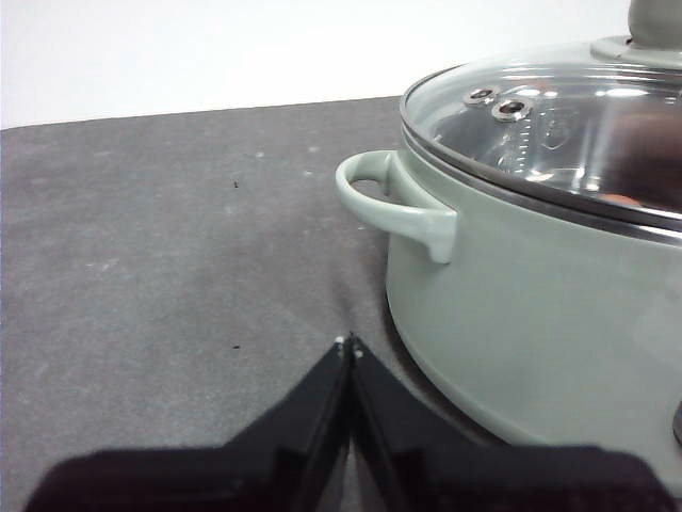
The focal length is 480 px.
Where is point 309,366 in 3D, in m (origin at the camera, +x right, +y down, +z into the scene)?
(-0.024, 0.066, 0.292)

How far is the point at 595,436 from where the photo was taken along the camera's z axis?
7.56 inches

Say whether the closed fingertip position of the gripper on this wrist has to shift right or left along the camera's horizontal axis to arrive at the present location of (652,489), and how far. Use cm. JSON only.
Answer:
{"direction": "right", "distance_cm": 3.3}

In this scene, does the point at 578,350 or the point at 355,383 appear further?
the point at 578,350

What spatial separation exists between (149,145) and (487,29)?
54.1 cm

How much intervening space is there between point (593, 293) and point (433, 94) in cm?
14.6

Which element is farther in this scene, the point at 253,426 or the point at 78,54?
the point at 78,54

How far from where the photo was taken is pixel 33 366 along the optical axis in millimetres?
294

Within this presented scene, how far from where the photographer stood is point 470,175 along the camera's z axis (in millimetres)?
185

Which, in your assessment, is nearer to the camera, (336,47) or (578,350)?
(578,350)

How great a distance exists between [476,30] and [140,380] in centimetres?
72.2

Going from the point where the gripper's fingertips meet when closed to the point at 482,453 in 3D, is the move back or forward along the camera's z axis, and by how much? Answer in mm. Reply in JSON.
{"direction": "back", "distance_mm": 76}

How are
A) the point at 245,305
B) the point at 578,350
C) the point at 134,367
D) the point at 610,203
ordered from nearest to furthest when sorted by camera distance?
the point at 610,203 < the point at 578,350 < the point at 134,367 < the point at 245,305

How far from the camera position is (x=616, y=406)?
0.182 m

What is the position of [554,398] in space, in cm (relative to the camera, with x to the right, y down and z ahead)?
(8.2, 5.7, 19.5)

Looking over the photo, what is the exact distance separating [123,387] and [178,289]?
94mm

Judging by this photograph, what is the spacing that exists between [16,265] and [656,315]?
0.432 m

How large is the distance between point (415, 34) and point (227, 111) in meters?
0.311

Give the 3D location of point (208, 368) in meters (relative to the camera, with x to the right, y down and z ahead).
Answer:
(-0.085, 0.067, 0.292)

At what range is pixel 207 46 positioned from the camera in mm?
695

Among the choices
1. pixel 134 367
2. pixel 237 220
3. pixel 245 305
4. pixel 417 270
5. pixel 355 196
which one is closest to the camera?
pixel 355 196

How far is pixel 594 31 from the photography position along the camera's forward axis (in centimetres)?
80.2

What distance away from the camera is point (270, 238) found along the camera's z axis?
41.7 centimetres

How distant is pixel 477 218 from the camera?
0.611ft

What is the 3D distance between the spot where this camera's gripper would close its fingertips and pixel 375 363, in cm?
2.2

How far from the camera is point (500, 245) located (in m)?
0.184

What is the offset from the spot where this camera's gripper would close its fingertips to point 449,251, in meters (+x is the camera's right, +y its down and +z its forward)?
(0.042, -0.029, 0.068)
